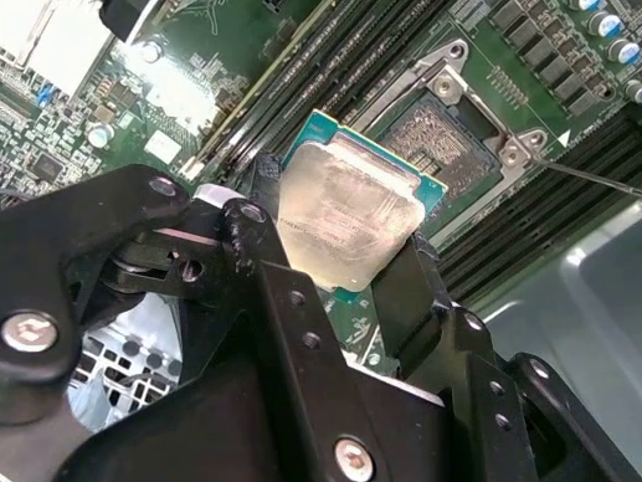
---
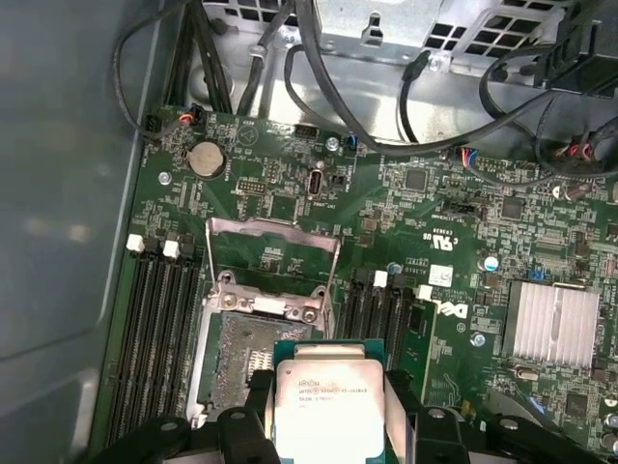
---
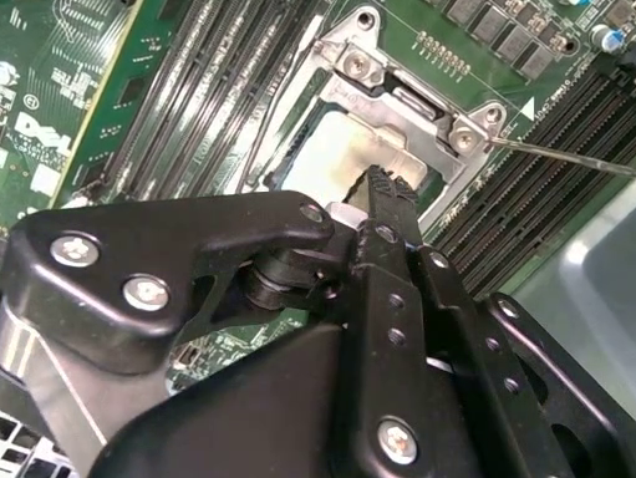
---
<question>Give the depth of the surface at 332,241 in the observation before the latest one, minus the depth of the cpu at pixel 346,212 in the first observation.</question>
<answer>7.8 cm.</answer>
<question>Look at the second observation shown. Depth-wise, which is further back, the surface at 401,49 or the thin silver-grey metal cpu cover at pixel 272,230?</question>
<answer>The thin silver-grey metal cpu cover at pixel 272,230.</answer>
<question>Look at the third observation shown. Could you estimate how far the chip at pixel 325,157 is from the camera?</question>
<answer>17.6 cm.</answer>
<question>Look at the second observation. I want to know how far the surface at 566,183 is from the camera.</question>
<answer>22.3 cm.</answer>
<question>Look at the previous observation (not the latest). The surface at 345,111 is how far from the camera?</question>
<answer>18.5 cm.</answer>
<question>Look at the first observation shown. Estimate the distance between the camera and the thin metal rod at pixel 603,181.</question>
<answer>23.0 cm.</answer>
